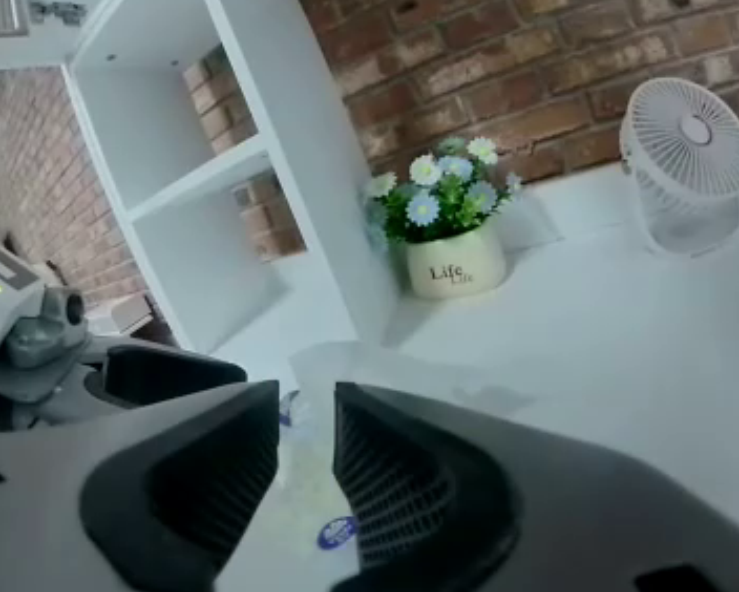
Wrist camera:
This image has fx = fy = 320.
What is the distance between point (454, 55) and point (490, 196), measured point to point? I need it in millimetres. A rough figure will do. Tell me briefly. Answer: roughly 251 mm
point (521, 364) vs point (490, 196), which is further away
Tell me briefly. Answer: point (490, 196)
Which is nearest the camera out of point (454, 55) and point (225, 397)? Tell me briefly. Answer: Point (225, 397) sits closer.
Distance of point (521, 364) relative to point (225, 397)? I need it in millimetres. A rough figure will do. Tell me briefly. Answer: roughly 258 mm
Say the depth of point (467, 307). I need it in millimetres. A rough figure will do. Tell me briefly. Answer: Close to 380 mm.
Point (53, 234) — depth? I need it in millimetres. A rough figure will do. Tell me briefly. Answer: Estimated at 994 mm.
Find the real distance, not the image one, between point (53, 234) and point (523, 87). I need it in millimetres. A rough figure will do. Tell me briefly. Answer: ~1772 mm
